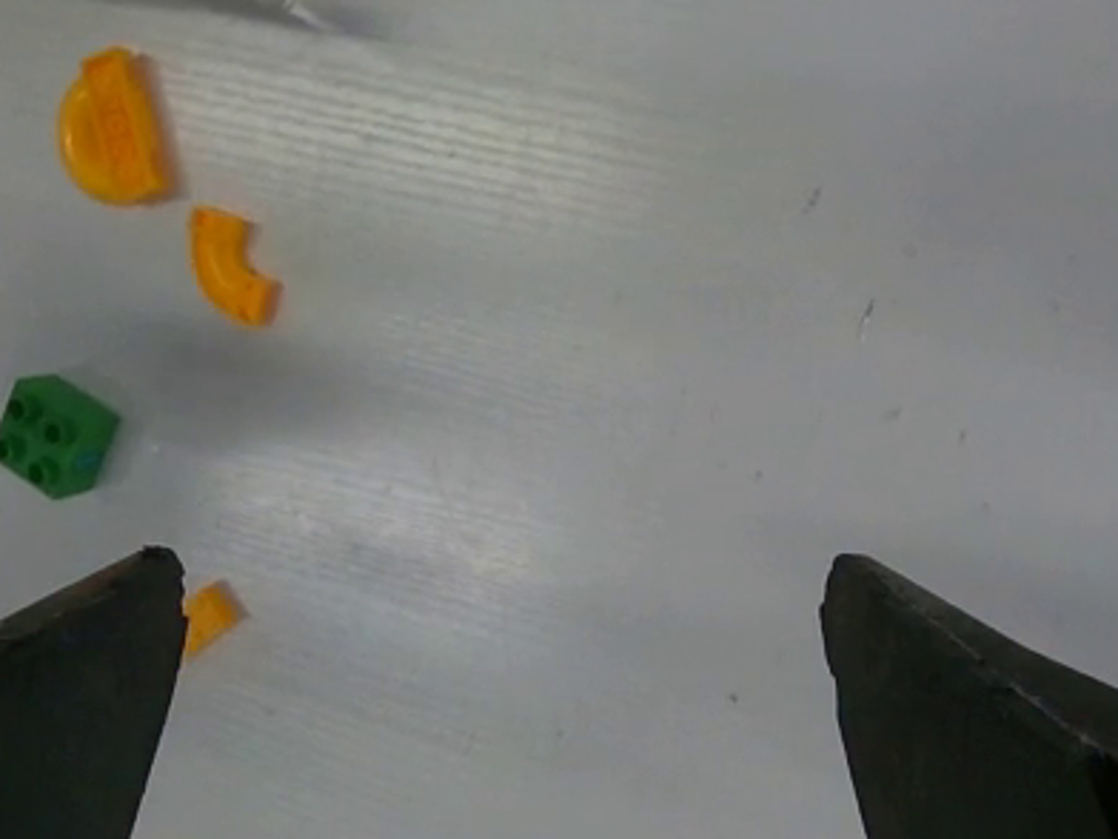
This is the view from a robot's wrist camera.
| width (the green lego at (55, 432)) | 3.5 centimeters |
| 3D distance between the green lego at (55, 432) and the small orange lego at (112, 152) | 9.7 centimeters |
